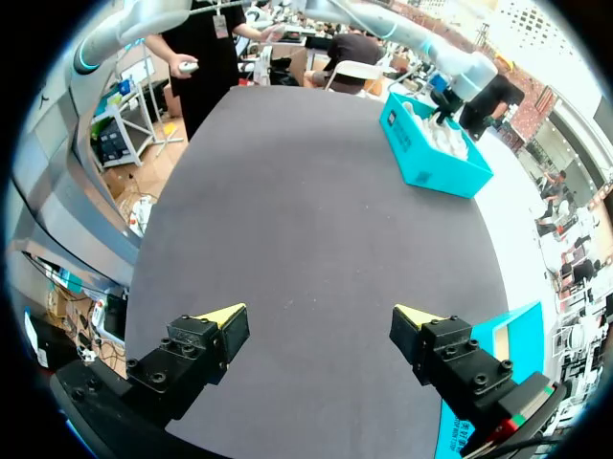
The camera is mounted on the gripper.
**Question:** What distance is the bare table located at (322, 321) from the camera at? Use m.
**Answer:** about 0.318 m

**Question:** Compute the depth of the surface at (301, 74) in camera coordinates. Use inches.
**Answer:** about 73.0 in

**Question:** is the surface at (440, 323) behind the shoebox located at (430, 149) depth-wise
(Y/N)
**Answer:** N

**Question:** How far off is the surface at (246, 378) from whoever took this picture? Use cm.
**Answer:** about 24.9 cm

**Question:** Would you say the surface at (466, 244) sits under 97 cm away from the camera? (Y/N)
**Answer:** Y

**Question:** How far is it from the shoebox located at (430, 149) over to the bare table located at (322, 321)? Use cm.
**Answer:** about 44.9 cm

